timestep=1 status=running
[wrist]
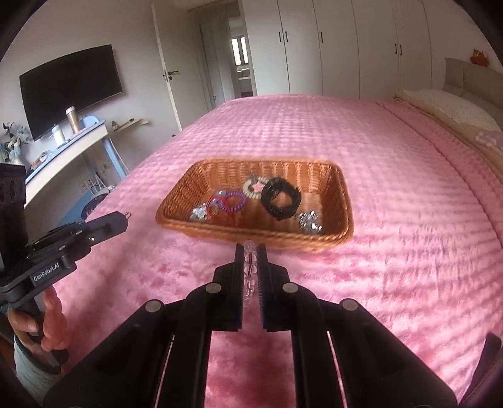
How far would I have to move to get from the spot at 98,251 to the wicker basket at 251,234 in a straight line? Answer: 33.8 cm
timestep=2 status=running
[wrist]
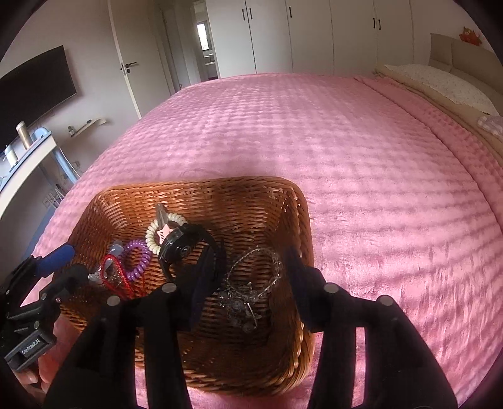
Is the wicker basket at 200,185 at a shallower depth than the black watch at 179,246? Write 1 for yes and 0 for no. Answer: 0
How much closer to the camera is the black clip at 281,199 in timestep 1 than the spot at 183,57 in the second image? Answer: 232.0 cm
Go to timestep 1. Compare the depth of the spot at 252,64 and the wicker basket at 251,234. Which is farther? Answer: the spot at 252,64
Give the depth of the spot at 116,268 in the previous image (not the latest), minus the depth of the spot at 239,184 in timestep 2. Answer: 7.1 cm
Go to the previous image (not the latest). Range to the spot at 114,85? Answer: 115.6 cm
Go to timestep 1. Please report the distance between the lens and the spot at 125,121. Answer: 146.2 cm
